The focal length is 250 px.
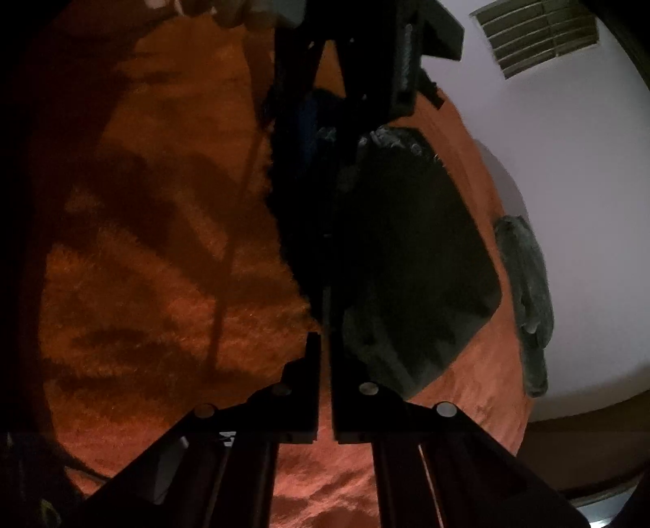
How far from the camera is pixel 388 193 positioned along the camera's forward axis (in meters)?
0.214

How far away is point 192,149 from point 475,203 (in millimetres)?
550

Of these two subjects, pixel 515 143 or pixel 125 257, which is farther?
pixel 515 143

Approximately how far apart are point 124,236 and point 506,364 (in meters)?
0.563

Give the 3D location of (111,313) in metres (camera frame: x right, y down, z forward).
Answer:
(-0.103, 0.020, 0.087)

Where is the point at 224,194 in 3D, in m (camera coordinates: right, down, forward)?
(-0.059, -0.046, 0.136)

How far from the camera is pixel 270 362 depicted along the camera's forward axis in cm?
13.1

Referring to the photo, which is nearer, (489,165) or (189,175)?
(189,175)

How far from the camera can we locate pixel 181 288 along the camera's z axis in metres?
0.113

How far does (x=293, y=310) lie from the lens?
0.148m

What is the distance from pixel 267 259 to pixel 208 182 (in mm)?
59

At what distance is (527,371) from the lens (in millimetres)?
441

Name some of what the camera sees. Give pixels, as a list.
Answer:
- grey cloth (528, 305)
- vent (536, 36)
- white wall (569, 162)

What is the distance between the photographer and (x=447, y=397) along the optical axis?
0.217 m

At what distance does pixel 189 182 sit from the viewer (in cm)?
12.3

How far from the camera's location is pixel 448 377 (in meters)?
0.225

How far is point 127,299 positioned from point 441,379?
0.871 feet

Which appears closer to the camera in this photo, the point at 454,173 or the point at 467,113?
the point at 454,173
